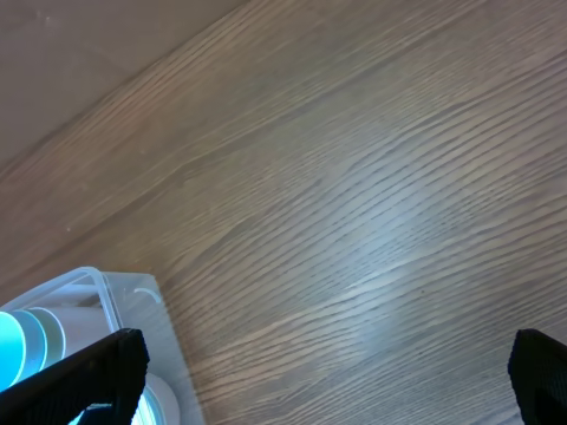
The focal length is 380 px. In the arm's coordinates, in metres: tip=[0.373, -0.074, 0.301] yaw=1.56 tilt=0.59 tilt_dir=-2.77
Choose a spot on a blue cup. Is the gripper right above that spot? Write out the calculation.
Blue cup: pixel (4, 350)
Going straight down, the gripper lands at: (396, 279)
Gap right in the picture ≈ -0.361 m
Gap up in the picture ≈ -0.069 m
Picture right, in the arm's axes = (cos(yaw), sin(yaw)) = (cos(1.56), sin(1.56)) = (0.011, 1.000)
Picture up, in the arm's axes = (-sin(yaw), cos(yaw)) = (-1.000, 0.011)
Move = gap right * picture right + gap up * picture up = -0.361 * (0.011, 1.000) + (-0.069) * (-1.000, 0.011) = (0.065, -0.362) m
New position = tip + move = (0.373, -0.074) + (0.065, -0.362) = (0.438, -0.436) m
Length of the move = sqrt(0.065^2 + (-0.362)^2) = 0.368 m
Lined up (within 0.02 m)? 0.368 >= 0.02, so no
